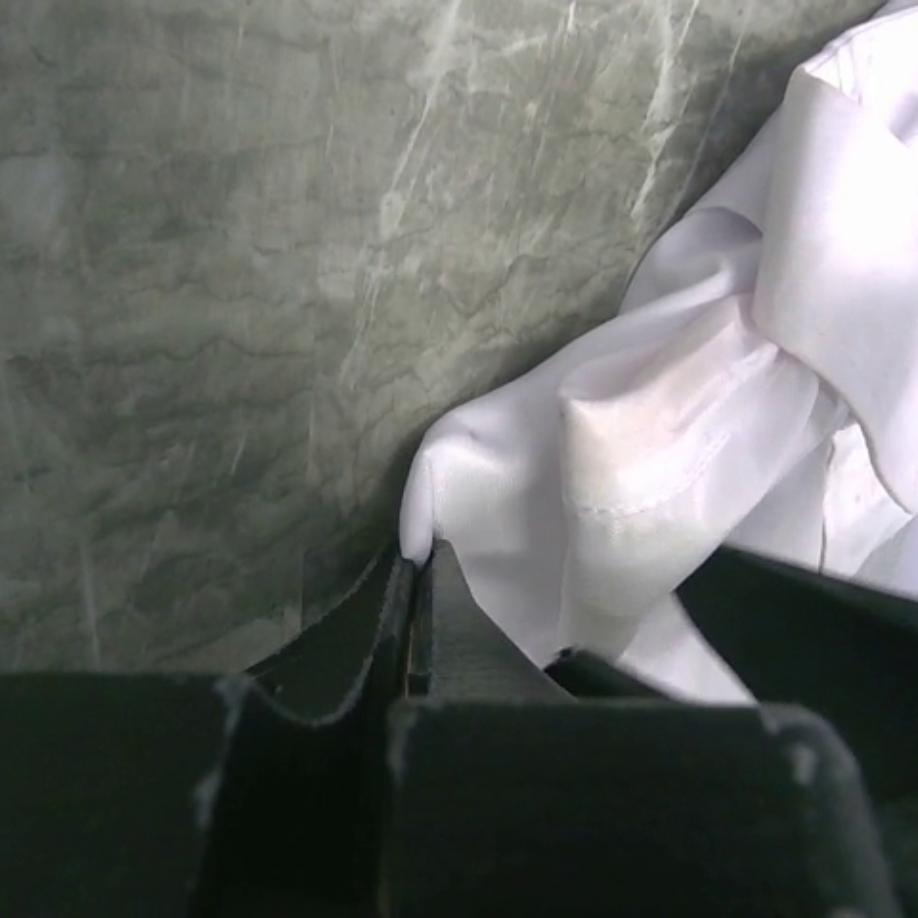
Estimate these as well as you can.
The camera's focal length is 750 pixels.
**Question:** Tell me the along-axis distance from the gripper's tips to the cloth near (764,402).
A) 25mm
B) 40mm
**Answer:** A

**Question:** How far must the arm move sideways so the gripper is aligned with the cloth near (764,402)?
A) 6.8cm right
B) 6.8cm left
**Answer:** A

